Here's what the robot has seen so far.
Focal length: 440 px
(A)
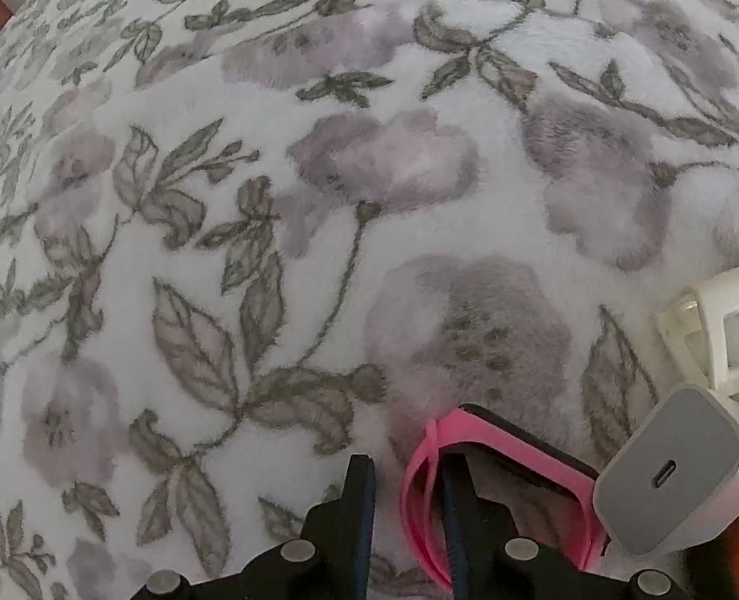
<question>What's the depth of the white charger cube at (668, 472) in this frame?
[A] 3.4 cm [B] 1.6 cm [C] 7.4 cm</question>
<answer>C</answer>
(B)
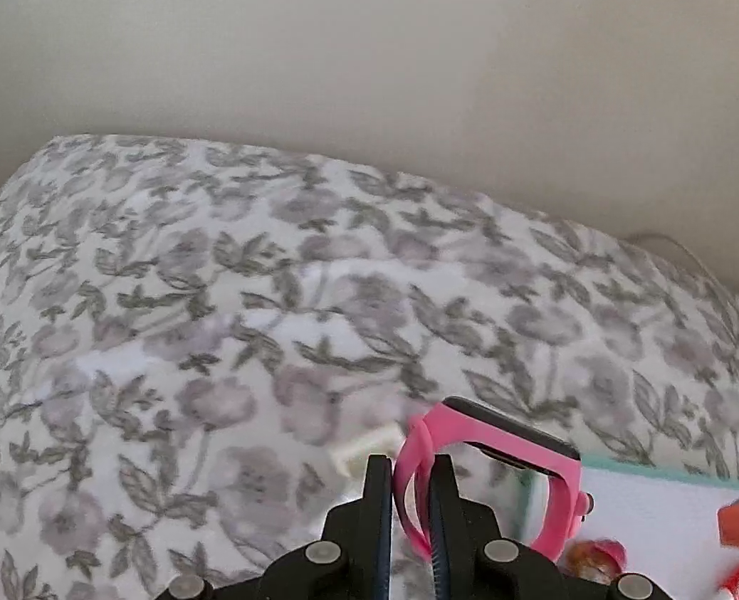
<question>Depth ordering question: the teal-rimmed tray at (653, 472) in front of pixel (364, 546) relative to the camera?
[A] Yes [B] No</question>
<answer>B</answer>
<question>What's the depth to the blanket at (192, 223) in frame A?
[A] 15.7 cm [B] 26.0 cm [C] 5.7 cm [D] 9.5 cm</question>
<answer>A</answer>
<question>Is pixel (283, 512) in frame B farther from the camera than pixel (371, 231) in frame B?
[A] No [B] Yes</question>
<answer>A</answer>
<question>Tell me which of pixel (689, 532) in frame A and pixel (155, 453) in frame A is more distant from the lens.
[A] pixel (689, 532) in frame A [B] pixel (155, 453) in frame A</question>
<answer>B</answer>
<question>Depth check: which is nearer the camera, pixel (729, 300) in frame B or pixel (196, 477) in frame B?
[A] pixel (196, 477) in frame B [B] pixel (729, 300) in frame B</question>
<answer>A</answer>
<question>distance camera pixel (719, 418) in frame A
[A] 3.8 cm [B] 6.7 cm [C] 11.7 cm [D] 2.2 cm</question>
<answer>B</answer>
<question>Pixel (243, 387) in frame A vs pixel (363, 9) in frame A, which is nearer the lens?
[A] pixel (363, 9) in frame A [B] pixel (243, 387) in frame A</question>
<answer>B</answer>
